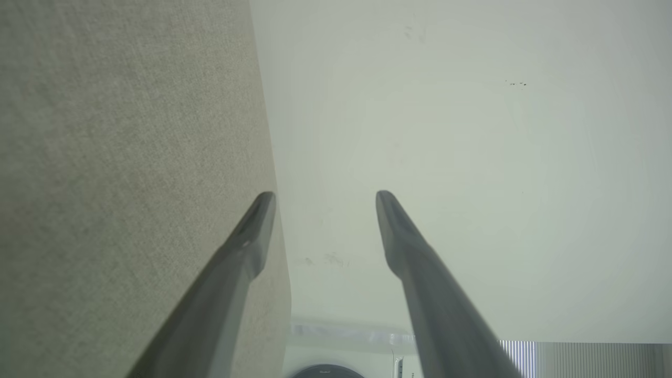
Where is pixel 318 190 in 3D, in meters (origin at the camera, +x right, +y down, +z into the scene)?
(-0.041, 0.031, 0.769)

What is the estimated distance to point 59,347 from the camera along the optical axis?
0.365 ft

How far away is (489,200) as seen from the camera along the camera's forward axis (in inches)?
29.96

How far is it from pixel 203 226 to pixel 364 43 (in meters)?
0.49

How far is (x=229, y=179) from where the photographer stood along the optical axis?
0.26 metres

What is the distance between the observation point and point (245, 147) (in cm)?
29.9

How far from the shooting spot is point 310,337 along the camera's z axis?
1259 mm

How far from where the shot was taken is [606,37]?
0.49 m

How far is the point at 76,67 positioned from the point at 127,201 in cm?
7.1

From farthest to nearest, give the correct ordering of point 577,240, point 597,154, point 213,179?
1. point 577,240
2. point 597,154
3. point 213,179

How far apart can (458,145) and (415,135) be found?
4.68 inches

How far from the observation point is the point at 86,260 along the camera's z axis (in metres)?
0.12

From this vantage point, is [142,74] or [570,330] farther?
[570,330]

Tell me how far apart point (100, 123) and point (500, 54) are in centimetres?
66.8

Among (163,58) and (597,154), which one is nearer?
(163,58)

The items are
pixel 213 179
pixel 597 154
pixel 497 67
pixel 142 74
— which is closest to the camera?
pixel 142 74

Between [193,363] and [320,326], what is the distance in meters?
1.34

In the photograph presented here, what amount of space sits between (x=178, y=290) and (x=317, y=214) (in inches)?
25.22

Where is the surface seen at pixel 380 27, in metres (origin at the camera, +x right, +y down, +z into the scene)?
(0.097, -0.311, 0.515)

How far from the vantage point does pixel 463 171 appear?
706 millimetres

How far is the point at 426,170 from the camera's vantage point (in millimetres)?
709

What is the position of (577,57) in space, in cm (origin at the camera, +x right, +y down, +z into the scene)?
(52.9, -26.5, 52.1)
